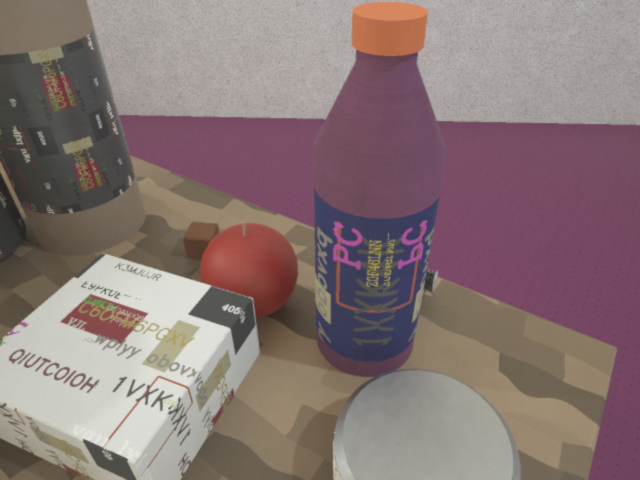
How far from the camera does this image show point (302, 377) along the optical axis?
292 mm

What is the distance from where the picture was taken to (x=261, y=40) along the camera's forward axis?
8.349 ft

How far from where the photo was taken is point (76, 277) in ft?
0.95

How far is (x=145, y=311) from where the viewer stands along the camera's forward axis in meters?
0.27

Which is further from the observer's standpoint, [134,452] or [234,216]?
[234,216]

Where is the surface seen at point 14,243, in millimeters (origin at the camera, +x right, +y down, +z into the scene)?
(-239, 3, 378)

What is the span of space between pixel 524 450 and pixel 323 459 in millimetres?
106

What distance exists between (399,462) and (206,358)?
4.09 inches

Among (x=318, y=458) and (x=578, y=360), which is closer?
(x=318, y=458)

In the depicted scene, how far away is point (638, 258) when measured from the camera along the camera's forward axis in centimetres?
181.7

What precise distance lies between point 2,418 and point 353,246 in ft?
0.63

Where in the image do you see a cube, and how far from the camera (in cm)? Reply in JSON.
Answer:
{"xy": [199, 238], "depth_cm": 36.5}

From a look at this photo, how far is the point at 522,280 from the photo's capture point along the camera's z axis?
5.667 feet

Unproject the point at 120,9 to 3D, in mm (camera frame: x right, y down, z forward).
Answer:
(-1026, -1185, 2489)

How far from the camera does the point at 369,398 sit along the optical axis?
0.790 feet

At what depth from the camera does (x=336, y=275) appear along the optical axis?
9.84 inches

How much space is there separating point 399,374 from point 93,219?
10.19 inches

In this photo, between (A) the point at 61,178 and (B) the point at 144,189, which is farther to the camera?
(B) the point at 144,189
